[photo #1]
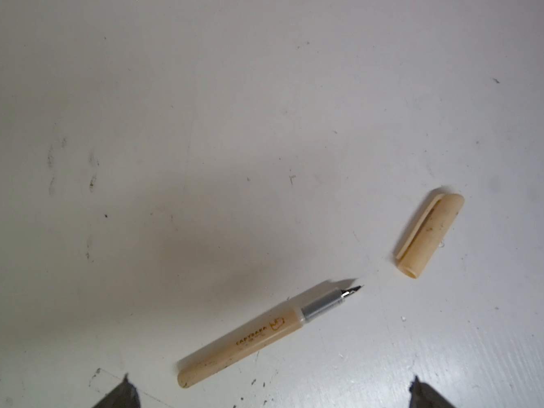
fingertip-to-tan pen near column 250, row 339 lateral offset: left: 13 millimetres
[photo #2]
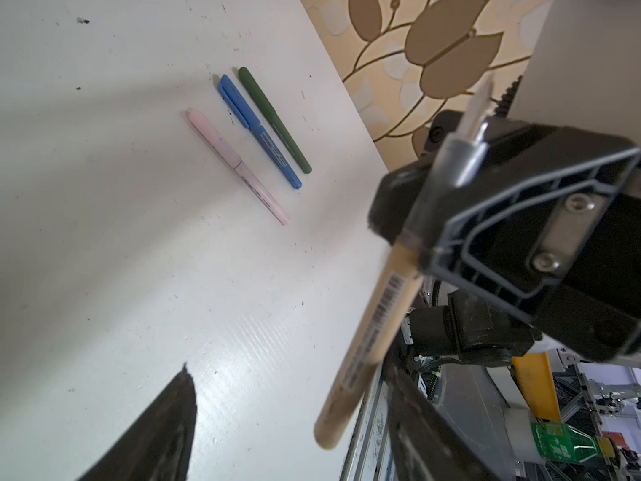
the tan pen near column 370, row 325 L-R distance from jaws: right: 24 millimetres
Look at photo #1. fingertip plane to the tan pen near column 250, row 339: 61 millimetres
